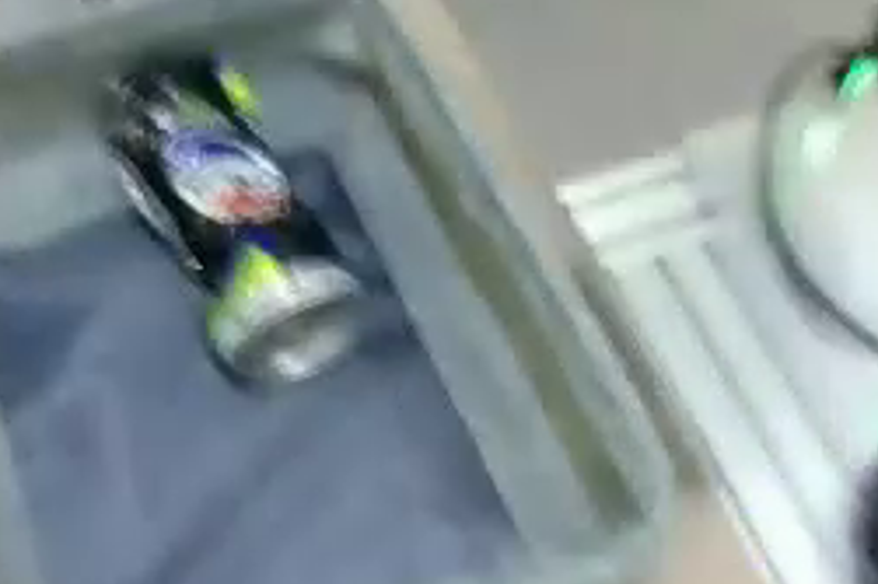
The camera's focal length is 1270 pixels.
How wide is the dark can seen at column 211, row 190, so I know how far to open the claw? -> roughly 48 mm
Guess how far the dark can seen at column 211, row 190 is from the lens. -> roughly 456 mm
